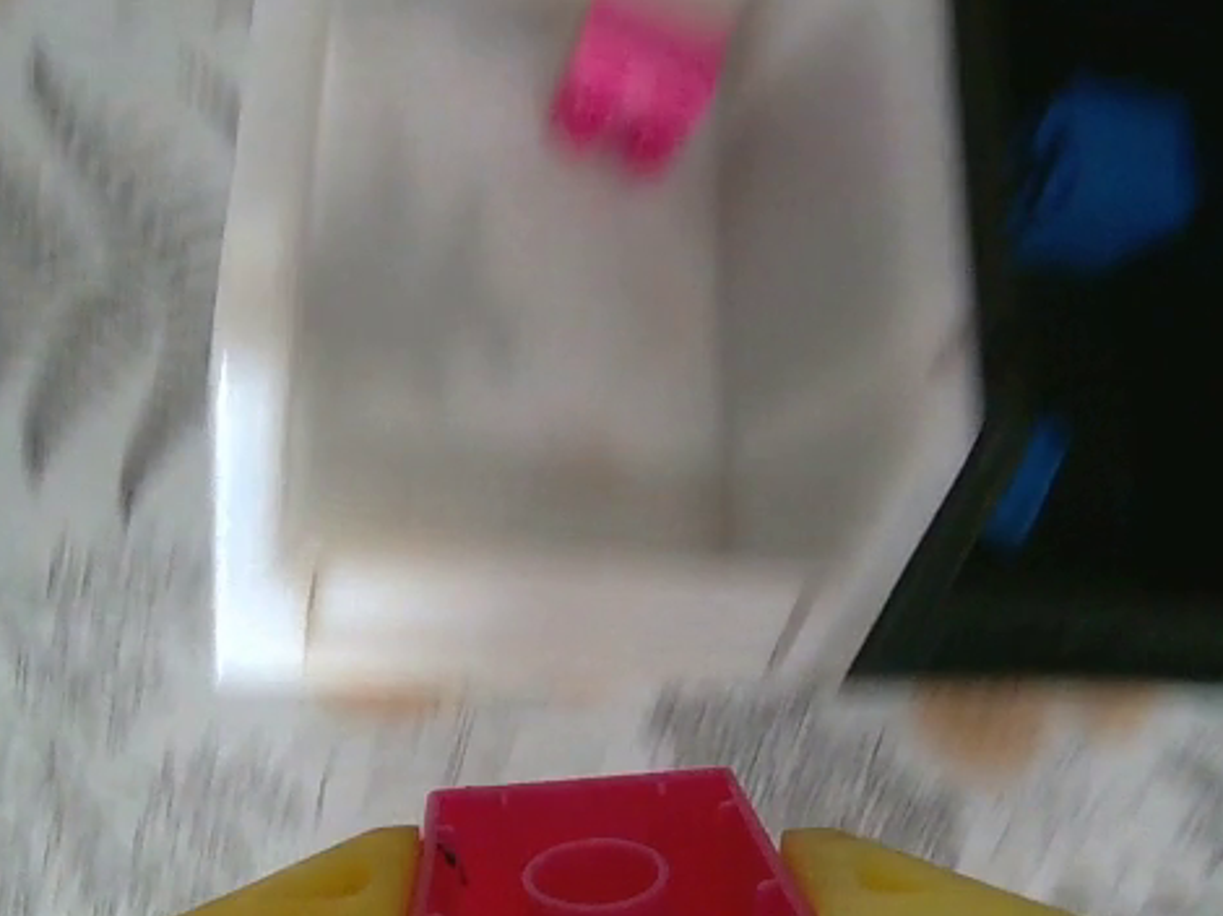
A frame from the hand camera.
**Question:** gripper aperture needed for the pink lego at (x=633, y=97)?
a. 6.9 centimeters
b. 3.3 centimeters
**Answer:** b

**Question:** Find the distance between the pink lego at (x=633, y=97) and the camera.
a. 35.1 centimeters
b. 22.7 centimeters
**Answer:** b

